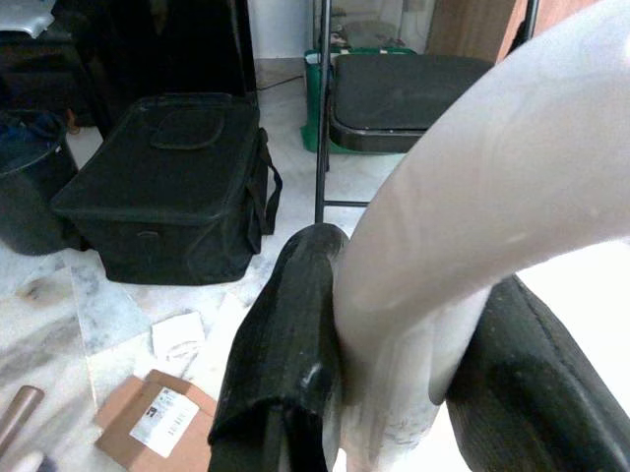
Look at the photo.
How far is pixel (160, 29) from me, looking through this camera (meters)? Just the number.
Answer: 1.028
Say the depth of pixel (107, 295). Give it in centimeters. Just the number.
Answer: 88.7
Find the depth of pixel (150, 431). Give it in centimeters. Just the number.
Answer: 65.1
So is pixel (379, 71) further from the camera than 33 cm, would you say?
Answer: yes
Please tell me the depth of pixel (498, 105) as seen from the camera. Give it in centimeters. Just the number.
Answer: 6.2
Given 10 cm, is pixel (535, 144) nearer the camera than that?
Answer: yes
